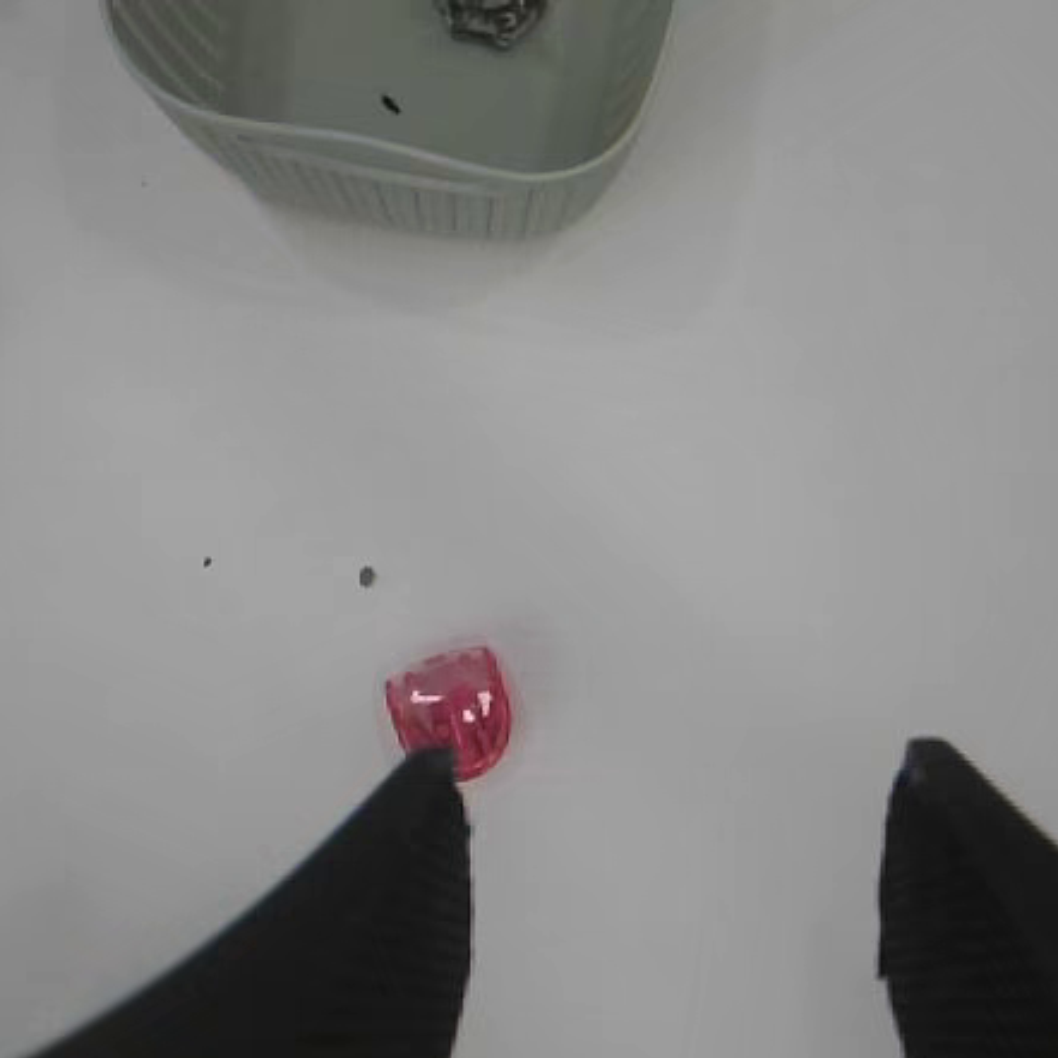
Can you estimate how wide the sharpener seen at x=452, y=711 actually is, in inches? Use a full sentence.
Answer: A grasp on the sharpener seen at x=452, y=711 requires a jaw opening of about 1.5 in.
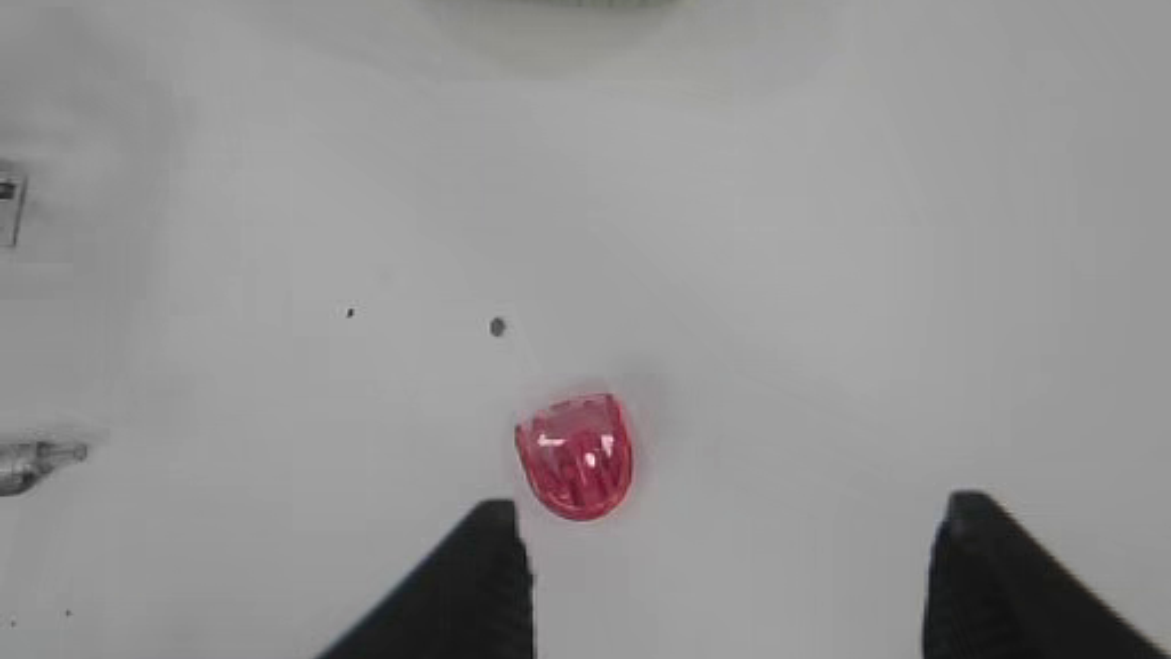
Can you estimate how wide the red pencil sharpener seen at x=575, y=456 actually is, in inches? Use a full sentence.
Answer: A grasp on the red pencil sharpener seen at x=575, y=456 requires a jaw opening of about 1.5 in.
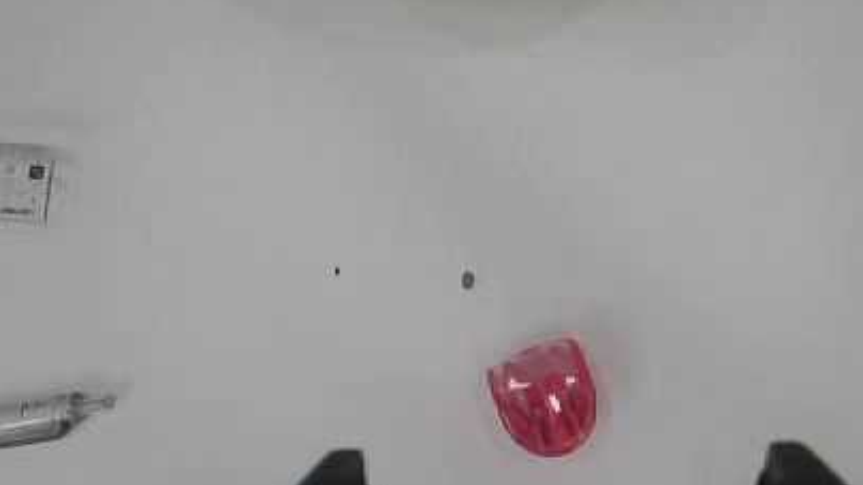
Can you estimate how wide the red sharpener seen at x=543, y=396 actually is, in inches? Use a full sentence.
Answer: A grasp on the red sharpener seen at x=543, y=396 requires a jaw opening of about 1.5 in.
